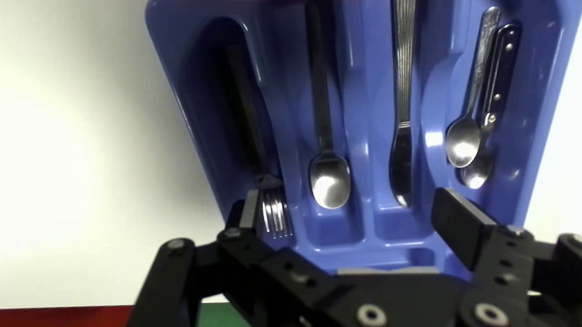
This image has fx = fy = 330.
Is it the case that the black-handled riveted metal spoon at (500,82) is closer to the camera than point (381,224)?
Yep.

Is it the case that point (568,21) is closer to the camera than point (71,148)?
Yep.

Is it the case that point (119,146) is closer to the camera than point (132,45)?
Nope.

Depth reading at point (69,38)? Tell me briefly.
About 28.5 centimeters.

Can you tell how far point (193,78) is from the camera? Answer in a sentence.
I'd estimate 25.7 centimeters.

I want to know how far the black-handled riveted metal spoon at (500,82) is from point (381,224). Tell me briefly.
approx 16.6 centimeters

